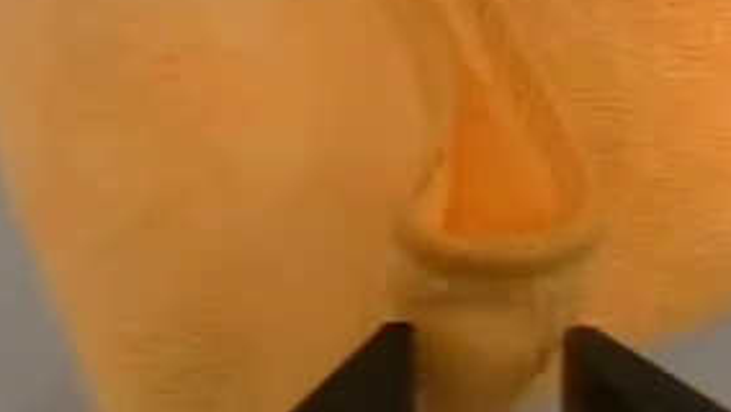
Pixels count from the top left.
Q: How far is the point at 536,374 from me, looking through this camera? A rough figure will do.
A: 13 centimeters.
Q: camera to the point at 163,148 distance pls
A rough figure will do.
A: 14 centimeters.
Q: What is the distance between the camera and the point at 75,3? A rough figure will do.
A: 14 centimeters.
